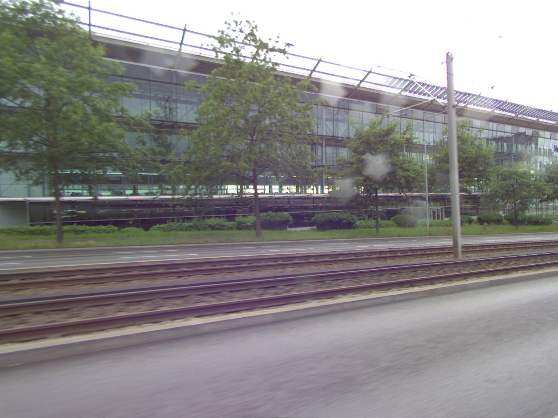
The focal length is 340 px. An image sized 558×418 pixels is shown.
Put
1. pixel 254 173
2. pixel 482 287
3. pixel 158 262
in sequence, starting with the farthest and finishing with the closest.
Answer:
pixel 254 173 > pixel 158 262 > pixel 482 287

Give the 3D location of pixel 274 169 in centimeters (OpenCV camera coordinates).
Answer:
(-25, -237, 2127)

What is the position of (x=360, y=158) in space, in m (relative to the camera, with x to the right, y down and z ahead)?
(6.70, -3.98, 28.28)

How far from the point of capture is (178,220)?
2901cm

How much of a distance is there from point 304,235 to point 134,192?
1810 centimetres

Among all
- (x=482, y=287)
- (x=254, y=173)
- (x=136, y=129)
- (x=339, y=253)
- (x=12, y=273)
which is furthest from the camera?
(x=254, y=173)

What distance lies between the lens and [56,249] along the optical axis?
667 inches

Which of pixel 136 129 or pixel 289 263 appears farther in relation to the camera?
pixel 136 129

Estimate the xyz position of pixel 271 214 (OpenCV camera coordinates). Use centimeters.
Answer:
(-70, 52, 3233)

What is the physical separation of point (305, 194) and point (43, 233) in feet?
91.0

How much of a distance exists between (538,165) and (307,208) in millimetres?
29003

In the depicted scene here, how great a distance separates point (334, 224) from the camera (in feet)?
120

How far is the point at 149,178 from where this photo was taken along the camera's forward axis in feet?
111

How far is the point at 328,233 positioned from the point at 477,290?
72.8 ft

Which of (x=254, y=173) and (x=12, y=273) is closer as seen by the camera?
(x=12, y=273)

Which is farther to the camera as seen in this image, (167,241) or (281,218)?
(281,218)

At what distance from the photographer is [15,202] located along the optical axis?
30.1 meters

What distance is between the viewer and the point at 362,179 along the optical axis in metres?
29.0

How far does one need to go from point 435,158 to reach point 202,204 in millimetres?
25225

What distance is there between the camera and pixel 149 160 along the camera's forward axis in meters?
21.8

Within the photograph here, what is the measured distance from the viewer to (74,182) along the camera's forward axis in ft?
101

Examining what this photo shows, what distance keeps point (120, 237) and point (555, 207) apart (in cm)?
5631

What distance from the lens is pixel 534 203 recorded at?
1741 inches
